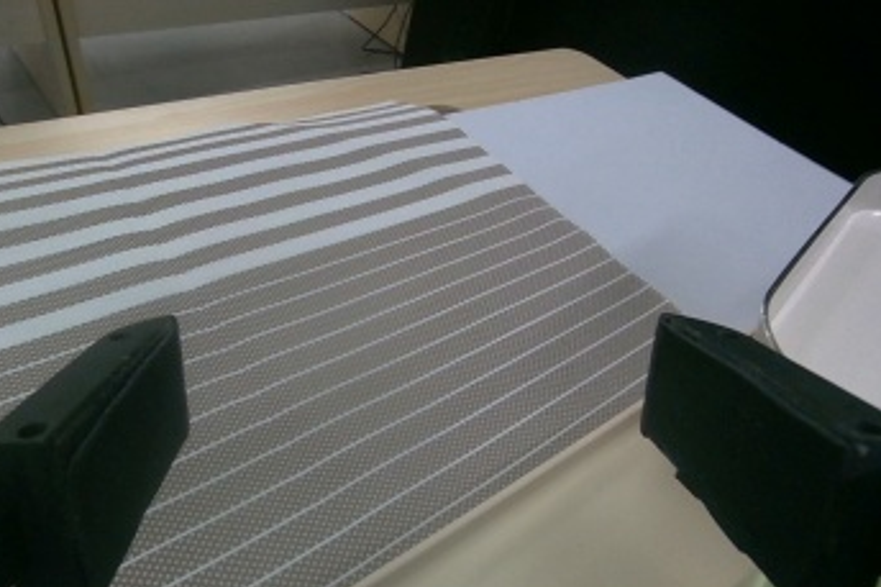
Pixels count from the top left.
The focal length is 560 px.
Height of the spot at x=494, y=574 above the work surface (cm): 0.0
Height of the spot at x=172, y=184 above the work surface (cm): 1.5
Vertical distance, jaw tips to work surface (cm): 10.6
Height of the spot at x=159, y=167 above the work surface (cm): 1.5
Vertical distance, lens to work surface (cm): 19.0
